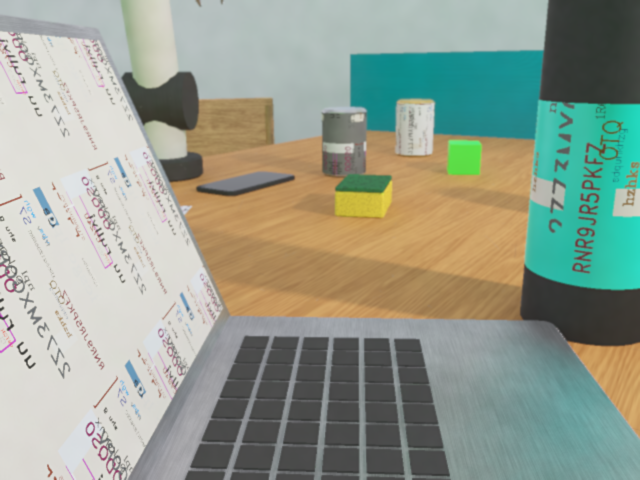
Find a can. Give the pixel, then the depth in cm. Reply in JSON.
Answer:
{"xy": [414, 127], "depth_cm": 117.6}

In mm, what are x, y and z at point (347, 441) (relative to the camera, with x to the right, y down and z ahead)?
(13, 92, 274)

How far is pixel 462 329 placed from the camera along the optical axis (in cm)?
39.1

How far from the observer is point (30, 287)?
0.731 ft

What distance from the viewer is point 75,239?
10.35 inches

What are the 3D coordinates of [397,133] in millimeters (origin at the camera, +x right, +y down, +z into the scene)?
(156, -215, 1205)

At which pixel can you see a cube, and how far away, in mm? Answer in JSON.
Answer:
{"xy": [464, 157], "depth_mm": 993}

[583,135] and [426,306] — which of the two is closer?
[583,135]

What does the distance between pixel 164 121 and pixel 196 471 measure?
78.0cm

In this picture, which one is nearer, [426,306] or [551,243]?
[551,243]

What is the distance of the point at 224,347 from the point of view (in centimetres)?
36.9

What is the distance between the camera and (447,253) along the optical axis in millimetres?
588

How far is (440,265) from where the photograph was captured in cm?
55.3

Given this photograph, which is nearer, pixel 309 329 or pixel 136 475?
pixel 136 475

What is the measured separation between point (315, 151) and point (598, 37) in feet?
3.16

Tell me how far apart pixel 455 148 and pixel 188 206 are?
0.46m

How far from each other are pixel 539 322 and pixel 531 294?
2.5 centimetres

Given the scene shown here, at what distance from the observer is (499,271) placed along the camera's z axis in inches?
21.08

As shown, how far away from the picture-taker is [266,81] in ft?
11.77
